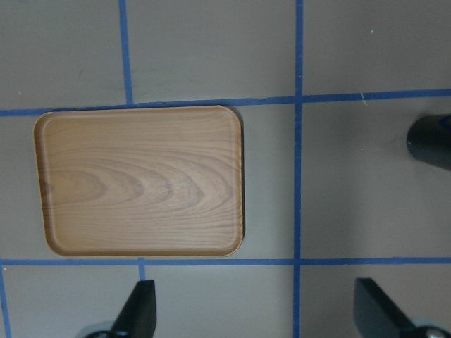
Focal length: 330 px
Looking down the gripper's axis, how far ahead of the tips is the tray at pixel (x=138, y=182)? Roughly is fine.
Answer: Around 33cm.
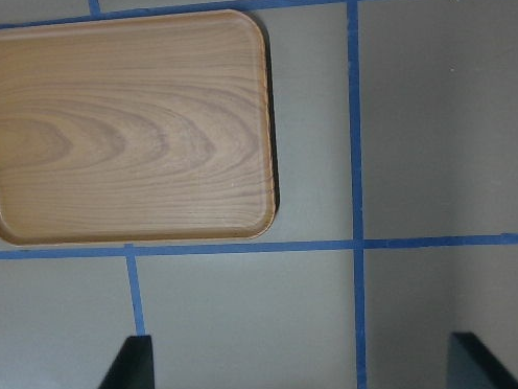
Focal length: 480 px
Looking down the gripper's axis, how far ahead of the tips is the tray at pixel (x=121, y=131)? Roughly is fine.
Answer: Around 33cm.
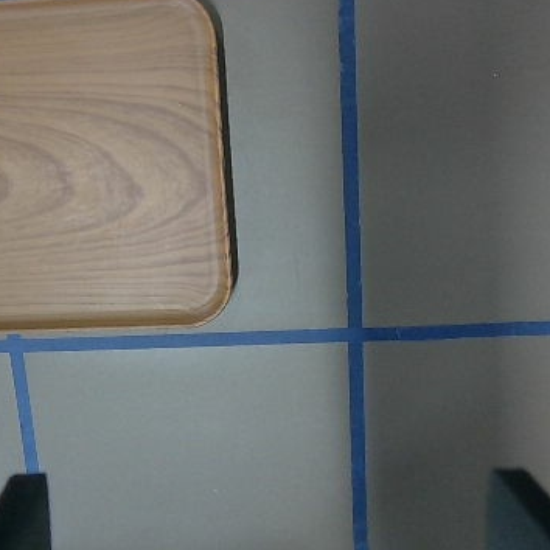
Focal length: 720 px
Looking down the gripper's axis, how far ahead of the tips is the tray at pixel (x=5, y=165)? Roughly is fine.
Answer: Around 33cm.
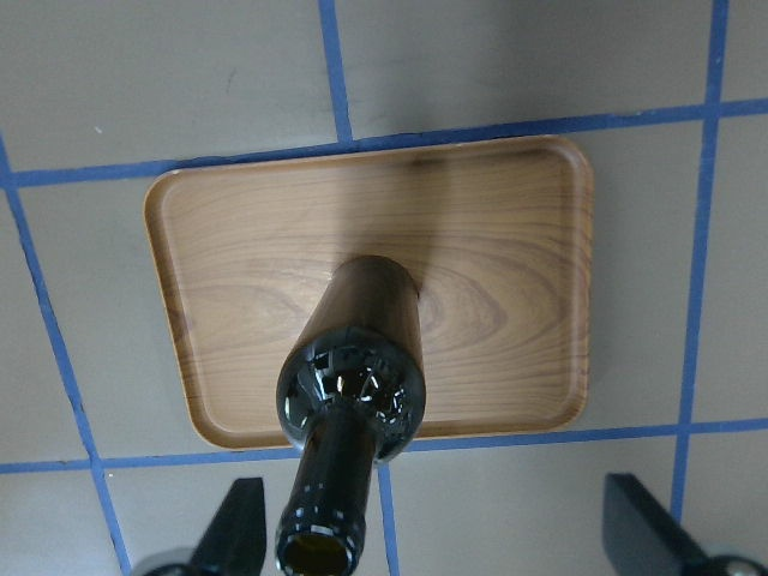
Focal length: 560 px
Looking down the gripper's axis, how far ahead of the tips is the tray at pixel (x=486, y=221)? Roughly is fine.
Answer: Around 24cm.
